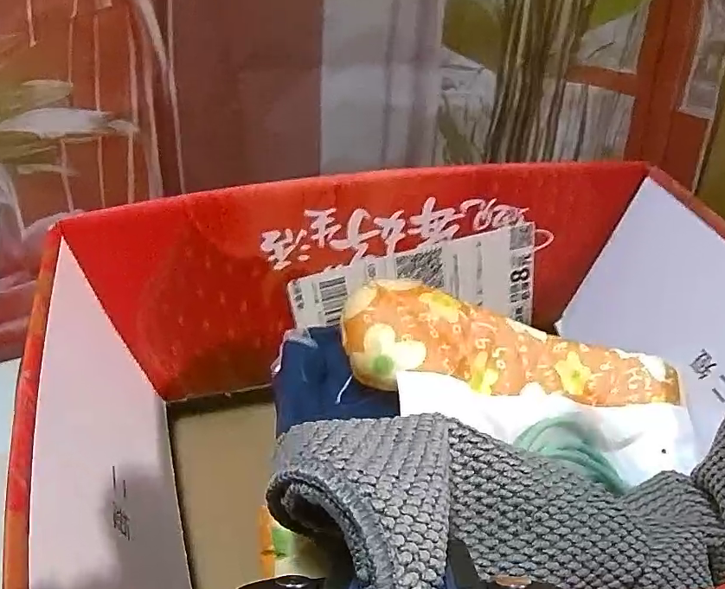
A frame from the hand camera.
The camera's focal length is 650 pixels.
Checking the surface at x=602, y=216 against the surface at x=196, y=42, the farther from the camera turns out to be the surface at x=196, y=42.
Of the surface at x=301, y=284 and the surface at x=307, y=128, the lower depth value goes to the surface at x=301, y=284.
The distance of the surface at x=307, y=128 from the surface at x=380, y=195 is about 22 centimetres.
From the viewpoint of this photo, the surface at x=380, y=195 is 30 centimetres away.
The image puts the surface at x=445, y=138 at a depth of 53 centimetres.
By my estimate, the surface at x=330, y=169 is 52 centimetres from the camera.
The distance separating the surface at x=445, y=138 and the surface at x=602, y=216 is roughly 22 centimetres.
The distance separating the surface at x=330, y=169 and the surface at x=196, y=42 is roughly 15 centimetres.
